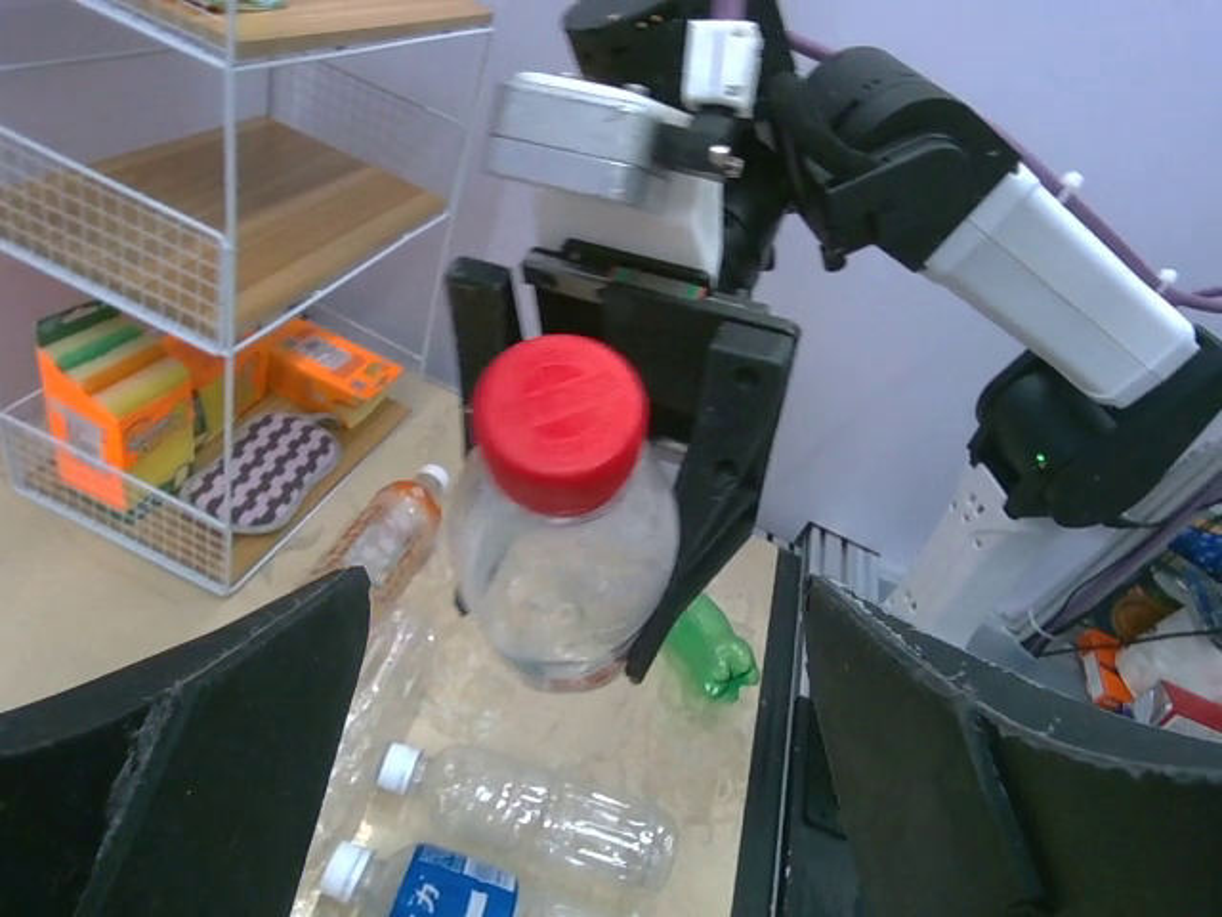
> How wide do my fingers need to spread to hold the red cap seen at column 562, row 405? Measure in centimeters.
3.1 centimeters
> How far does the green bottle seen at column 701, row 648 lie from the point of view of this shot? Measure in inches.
26.3 inches
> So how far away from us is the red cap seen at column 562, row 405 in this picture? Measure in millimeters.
137 millimeters
